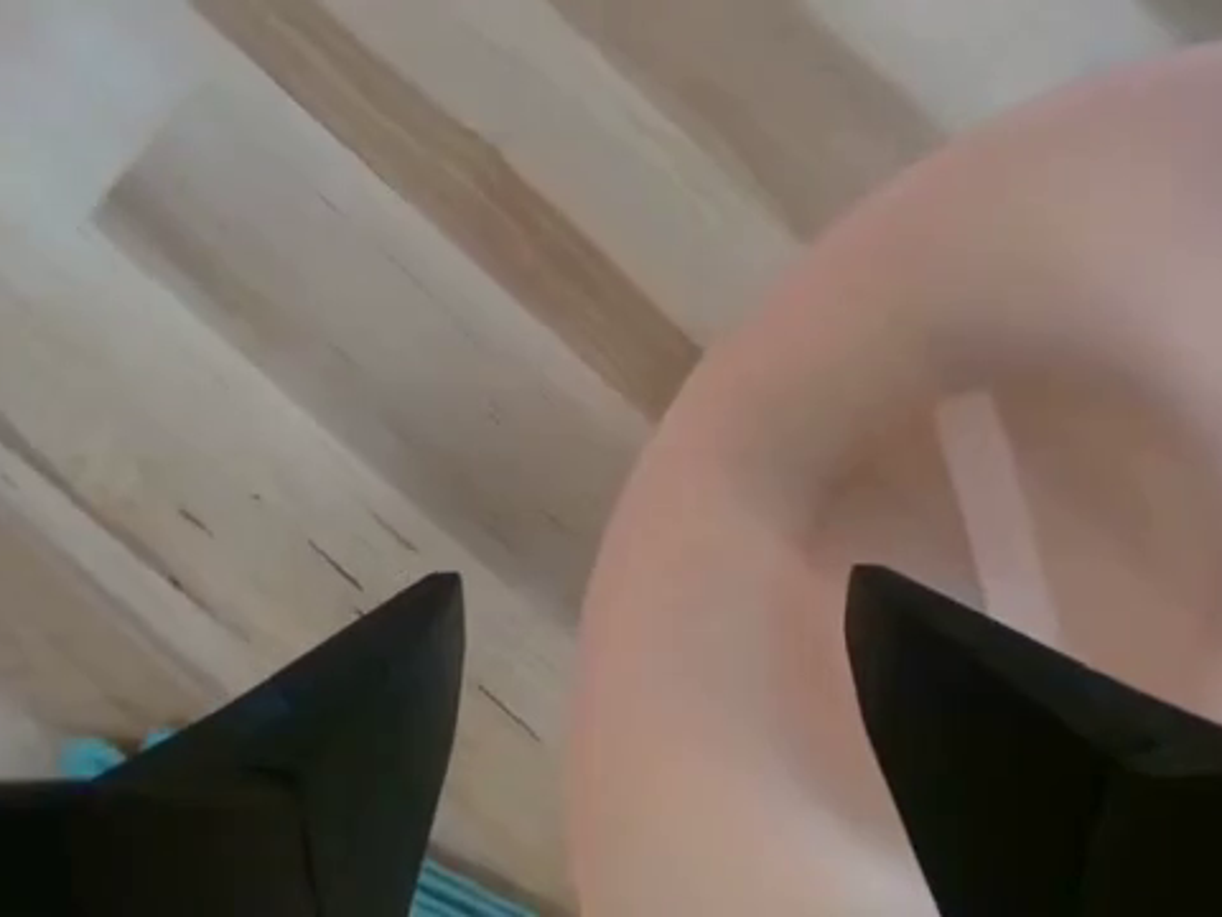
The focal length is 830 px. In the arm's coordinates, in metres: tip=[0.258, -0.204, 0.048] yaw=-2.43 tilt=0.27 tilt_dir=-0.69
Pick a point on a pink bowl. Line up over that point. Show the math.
Pink bowl: pixel (1017, 510)
Going straight down, the gripper lands at: (645, 531)
Error right in the picture ≈ 0.074 m
Error up in the picture ≈ 0.003 m
Picture right, in the arm's axes = (cos(yaw), sin(yaw)) = (cos(-2.43), sin(-2.43)) = (-0.757, -0.653)
Picture up, in the arm's axes = (-sin(yaw), cos(yaw)) = (0.653, -0.757)
Move = error right × picture right + error up × picture up = 0.074 × (-0.757, -0.653) + 0.003 × (0.653, -0.757) = (-0.054, -0.051) m
Goal = tip + move = (0.258, -0.204) + (-0.054, -0.051) = (0.204, -0.255) m
Distance to move = √((-0.054)² + (-0.051)²) = 0.074 m
Lined up to begin with (within 0.02 m)? 0.074 ≥ 0.02, so no
